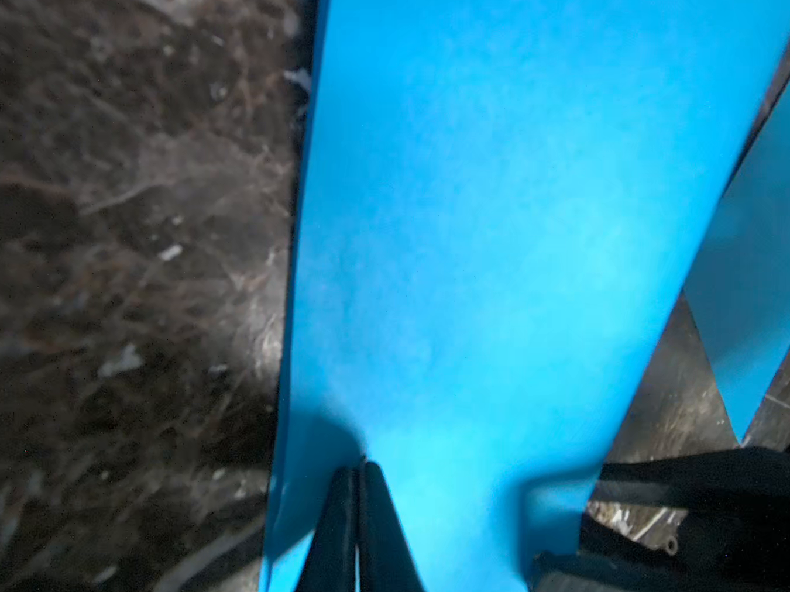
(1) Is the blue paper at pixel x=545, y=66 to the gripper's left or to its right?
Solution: Right
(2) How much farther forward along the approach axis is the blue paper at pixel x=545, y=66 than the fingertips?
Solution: 0.017 metres
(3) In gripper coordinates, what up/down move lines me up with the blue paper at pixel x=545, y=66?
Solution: 0.085 metres up
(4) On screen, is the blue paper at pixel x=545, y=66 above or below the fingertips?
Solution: Above
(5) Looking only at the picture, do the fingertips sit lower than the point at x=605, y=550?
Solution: No
